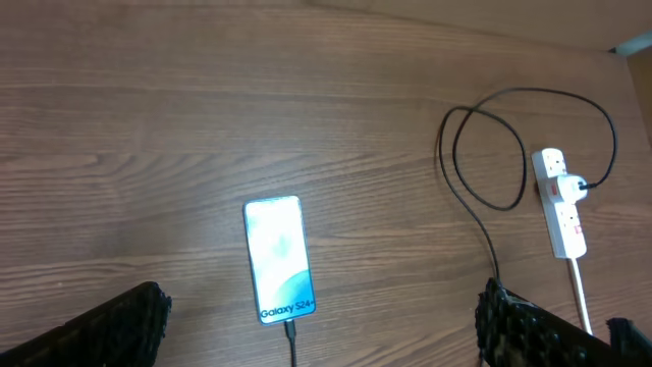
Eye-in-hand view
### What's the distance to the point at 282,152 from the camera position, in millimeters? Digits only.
473

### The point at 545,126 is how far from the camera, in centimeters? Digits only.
67.7

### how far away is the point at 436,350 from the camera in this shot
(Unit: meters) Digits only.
0.497

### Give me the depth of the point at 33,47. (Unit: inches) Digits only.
15.4

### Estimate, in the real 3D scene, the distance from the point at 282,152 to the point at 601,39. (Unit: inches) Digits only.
31.4

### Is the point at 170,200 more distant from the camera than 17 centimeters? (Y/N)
Y

